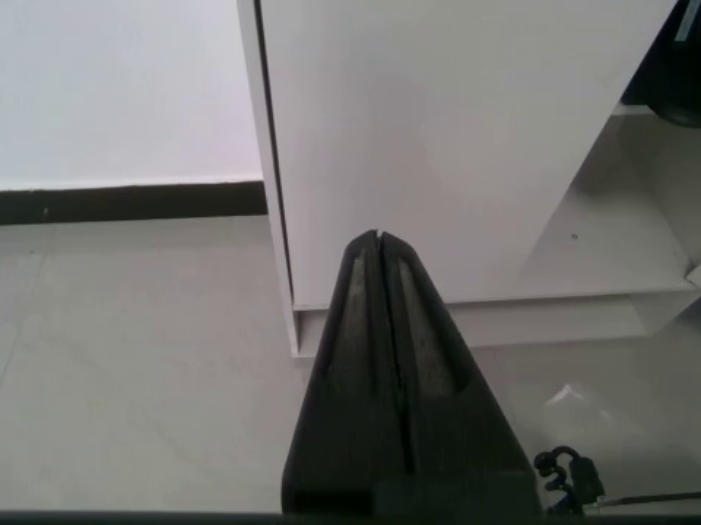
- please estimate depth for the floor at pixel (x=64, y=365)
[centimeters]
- 52.7 cm
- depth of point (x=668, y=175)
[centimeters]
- 50.9 cm
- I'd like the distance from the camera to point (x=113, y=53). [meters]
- 0.470 m
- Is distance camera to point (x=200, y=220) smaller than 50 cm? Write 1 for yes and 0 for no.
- 0
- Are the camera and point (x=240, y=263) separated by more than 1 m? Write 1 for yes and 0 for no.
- 0
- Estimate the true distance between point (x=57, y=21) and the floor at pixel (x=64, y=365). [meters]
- 0.357 m
